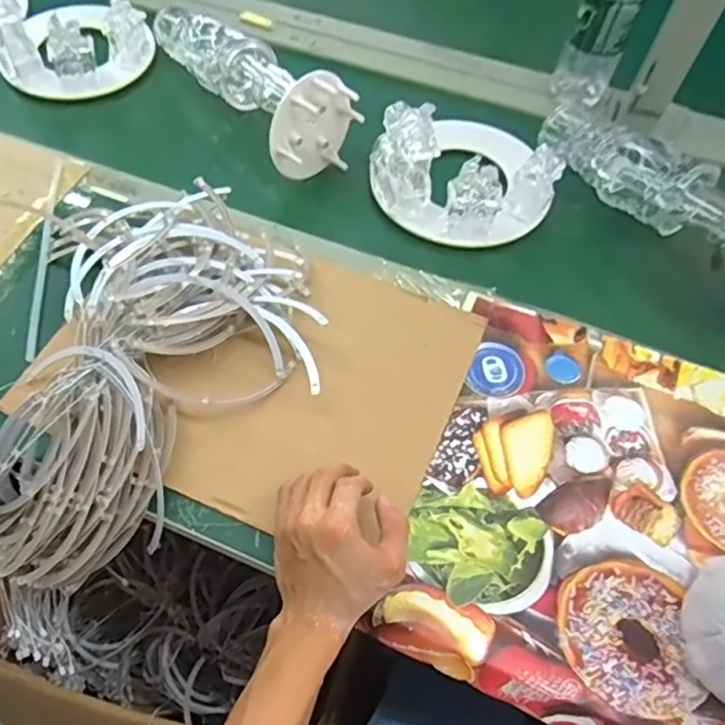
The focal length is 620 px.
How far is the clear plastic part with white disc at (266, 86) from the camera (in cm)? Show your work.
Edges: (193, 13), (343, 171)
True size ≈ 24.7 cm
Size in pixels = √((343 − 193)² + (171 − 13)²) = 218 px
Depth = focal length × true size ÷ size in pixels = 620 × 24.7 ÷ 218 = 70.2 cm
